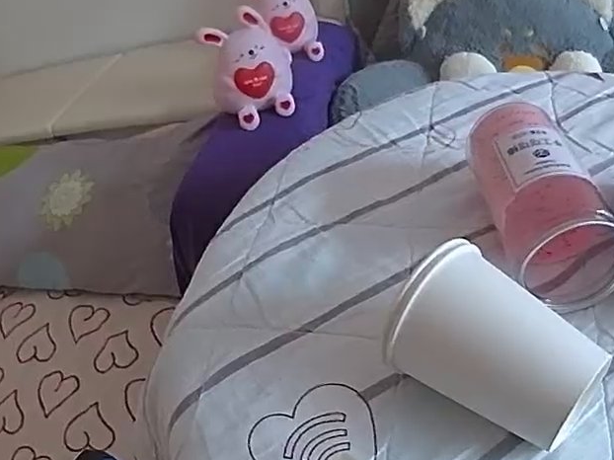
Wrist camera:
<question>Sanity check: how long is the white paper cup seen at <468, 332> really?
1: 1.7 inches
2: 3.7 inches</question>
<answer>2</answer>
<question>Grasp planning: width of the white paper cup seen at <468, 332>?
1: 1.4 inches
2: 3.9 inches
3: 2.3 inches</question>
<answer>3</answer>
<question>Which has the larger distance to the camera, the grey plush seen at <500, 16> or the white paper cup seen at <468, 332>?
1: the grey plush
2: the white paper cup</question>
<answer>1</answer>
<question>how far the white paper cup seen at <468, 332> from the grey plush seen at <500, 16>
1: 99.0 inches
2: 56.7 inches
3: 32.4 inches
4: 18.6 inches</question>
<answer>3</answer>
